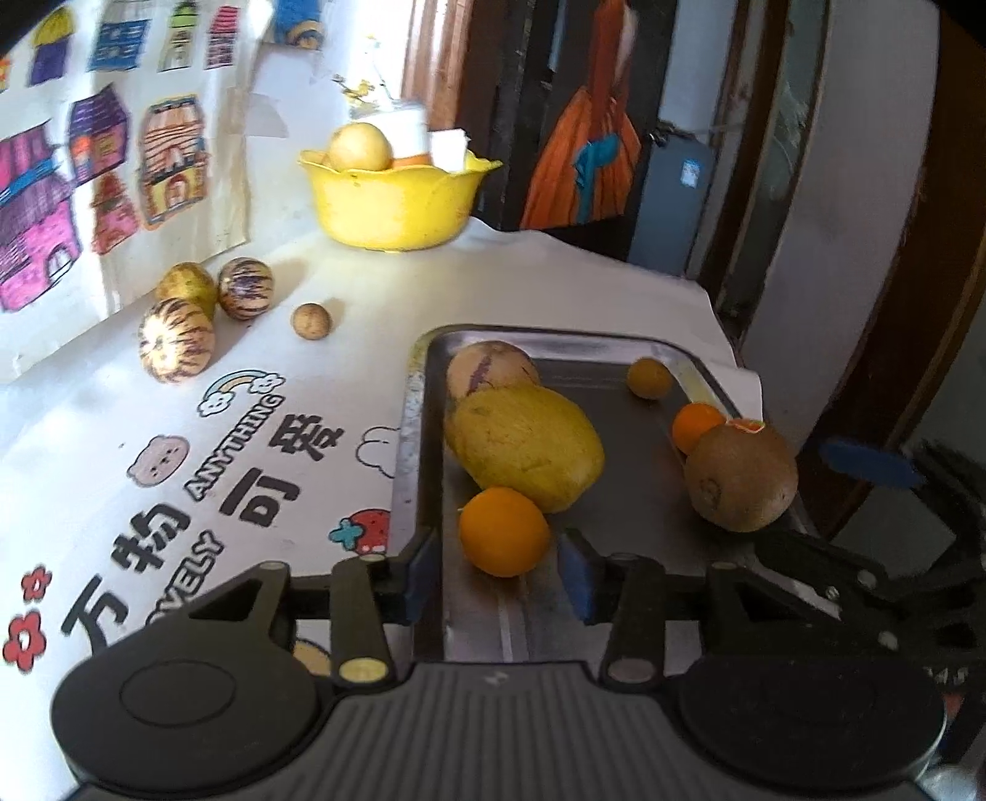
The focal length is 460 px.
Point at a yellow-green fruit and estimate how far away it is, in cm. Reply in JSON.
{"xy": [522, 437], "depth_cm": 18.1}
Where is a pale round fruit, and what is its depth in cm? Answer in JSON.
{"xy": [176, 334], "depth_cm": 21.5}
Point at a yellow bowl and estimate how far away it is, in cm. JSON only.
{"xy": [416, 207], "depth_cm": 39.3}
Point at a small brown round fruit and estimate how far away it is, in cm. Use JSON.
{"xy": [309, 321], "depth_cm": 28.7}
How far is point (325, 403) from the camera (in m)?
0.248
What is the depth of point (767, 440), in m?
0.188
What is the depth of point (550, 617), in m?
0.166
